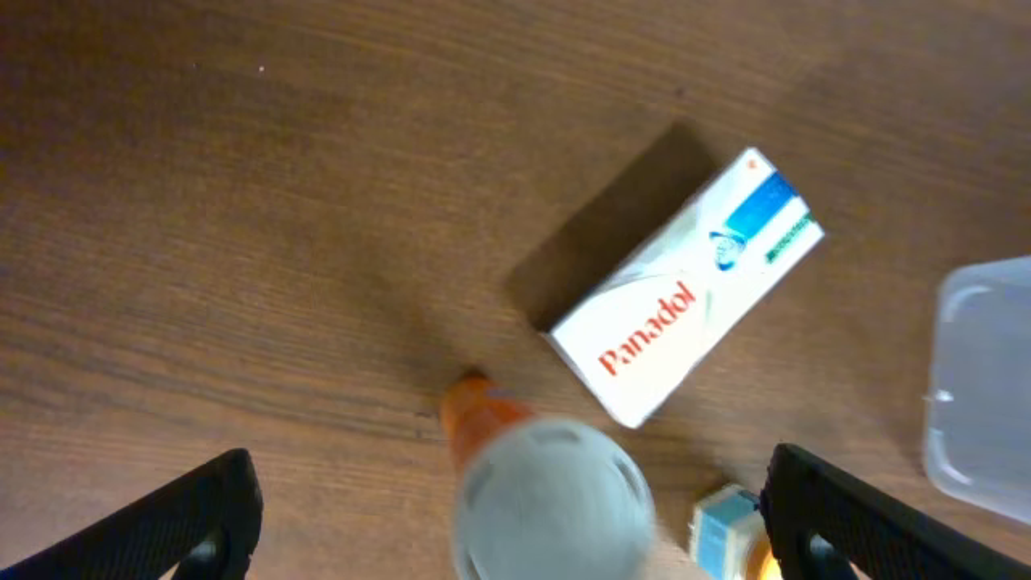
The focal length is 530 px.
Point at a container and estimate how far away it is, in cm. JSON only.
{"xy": [978, 397], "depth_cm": 23.8}
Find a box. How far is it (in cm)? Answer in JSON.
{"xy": [653, 319], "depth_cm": 20.7}
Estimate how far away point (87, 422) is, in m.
0.197
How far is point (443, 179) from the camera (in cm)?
22.9
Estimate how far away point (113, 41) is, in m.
0.211
